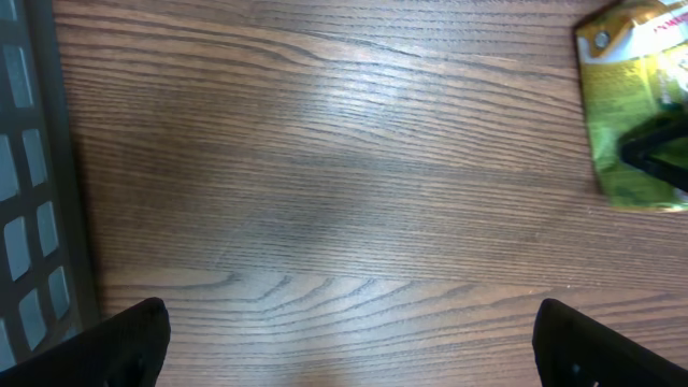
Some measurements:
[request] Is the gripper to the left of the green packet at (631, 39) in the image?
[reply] yes
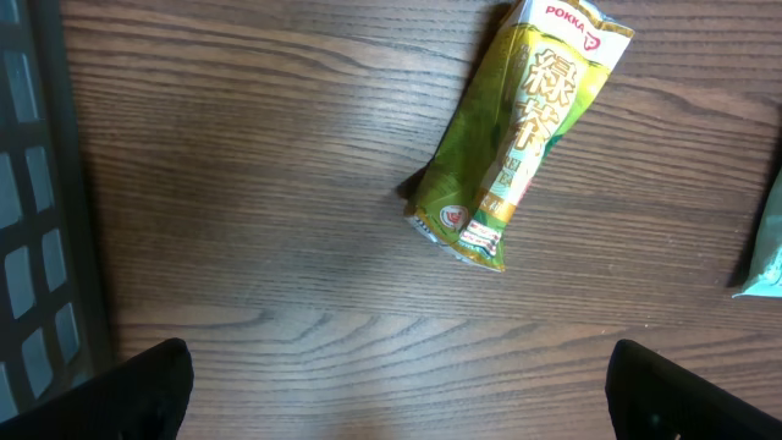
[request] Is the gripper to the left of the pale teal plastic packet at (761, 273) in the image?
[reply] yes
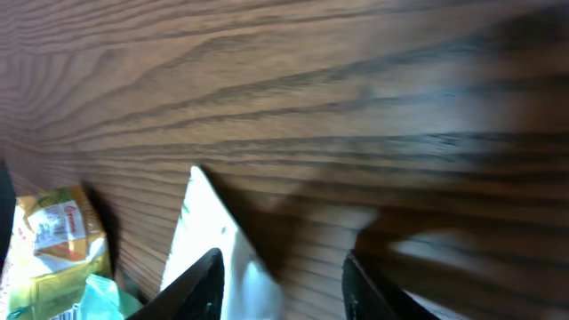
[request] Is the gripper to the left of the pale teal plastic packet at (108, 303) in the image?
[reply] no
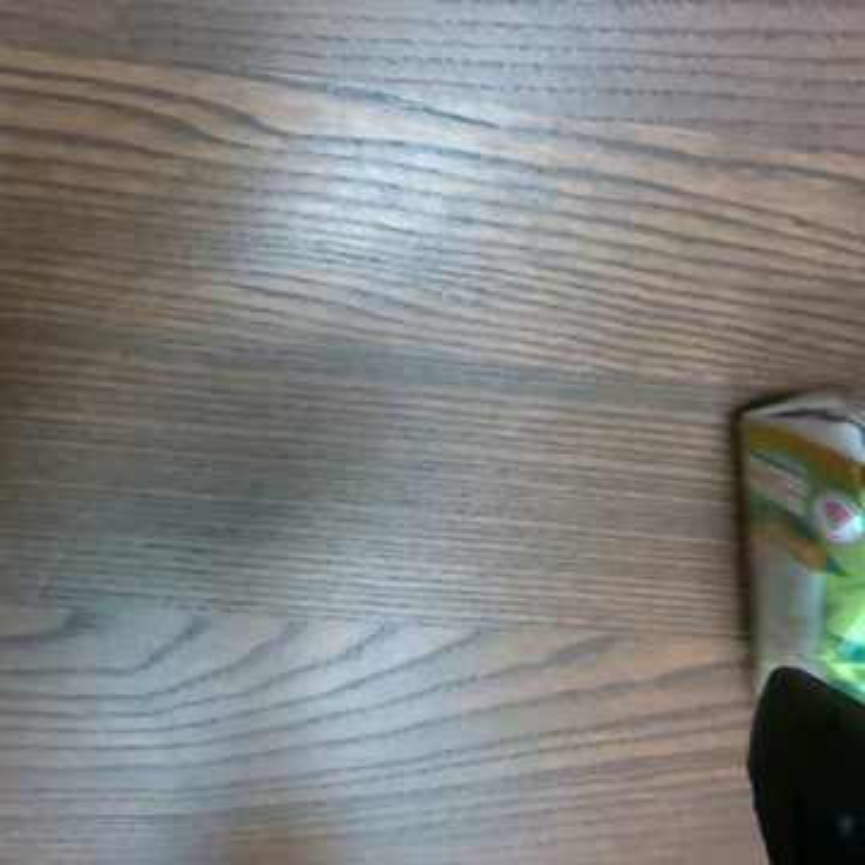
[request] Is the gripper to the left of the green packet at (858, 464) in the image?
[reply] yes
